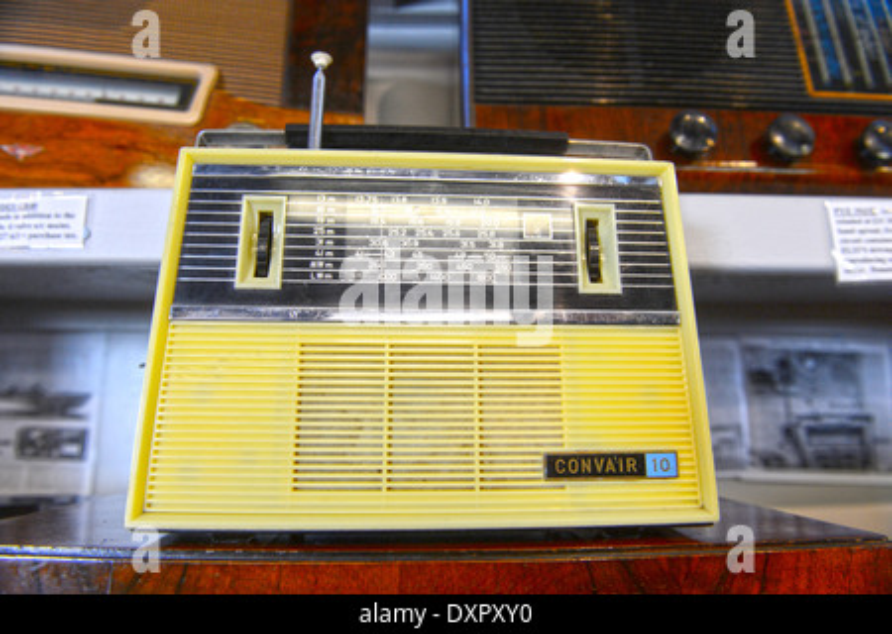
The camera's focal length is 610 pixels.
distance from camera to the convair logo badge:
295 millimeters
distance camera to pixel (567, 351):
309 millimeters
the yellow plastic casing z distance from camera:
296 millimeters
line length the convair logo badge near (611, 464) to the yellow plastic casing near (415, 403):
99 millimeters
camera depth of pixel (490, 165):
336 millimeters
depth at pixel (294, 248):
315 millimeters
